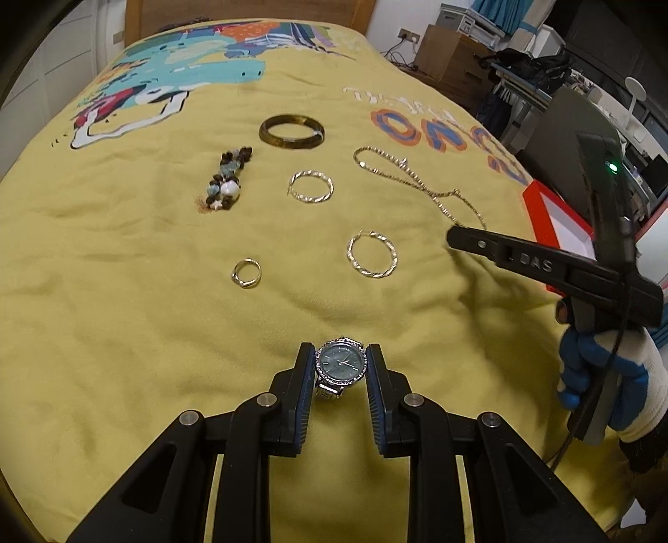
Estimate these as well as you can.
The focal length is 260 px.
Q: From where this photo was taken, how far away is pixel (373, 496), in cm? Reply in plain English.
A: Along the camera's viewing axis, pixel (373, 496) is 10.8 centimetres out.
Q: From where this photo was taken, how far away is pixel (250, 384), in cm? Reply in plain English.
A: Along the camera's viewing axis, pixel (250, 384) is 13.1 centimetres out.
Q: From where this photo was taken, how far away is pixel (542, 400), in cm? Reply in plain English.
A: Along the camera's viewing axis, pixel (542, 400) is 15.4 centimetres out.
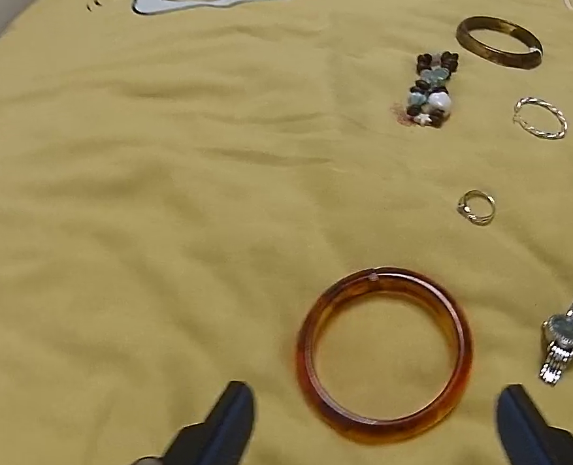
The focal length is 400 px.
Q: From where this photo was taken, how far away is pixel (215, 128), in cm? Reply in plain English.
A: Along the camera's viewing axis, pixel (215, 128) is 24.9 centimetres out.
Q: From where this photo was taken, how far away is pixel (305, 192), in cm? Reply in plain English.
A: Along the camera's viewing axis, pixel (305, 192) is 21.1 centimetres out.
Q: From where this photo was taken, how far away is pixel (445, 231), in cm? Reply in plain English.
A: Along the camera's viewing axis, pixel (445, 231) is 18.6 centimetres out.
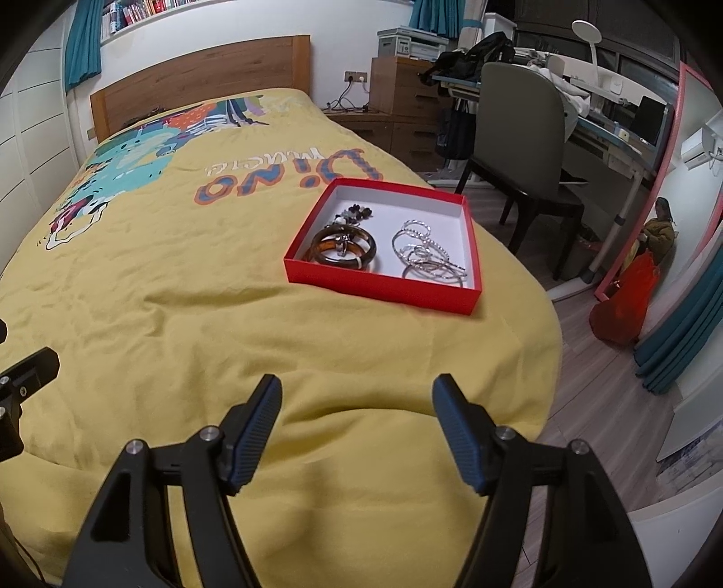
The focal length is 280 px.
Q: From where this photo was taken, how far away is pixel (419, 276), in cm? Reply in plain English.
A: Along the camera's viewing axis, pixel (419, 276) is 31.6 centimetres out.
Q: From where this photo was taken, how far away is pixel (490, 431), in cm? Reply in plain English.
A: Along the camera's viewing axis, pixel (490, 431) is 7.5 centimetres out.
Q: From where this photo was taken, how far away is pixel (481, 194), in cm? Reply in plain English.
A: Along the camera's viewing axis, pixel (481, 194) is 165.3 centimetres out.
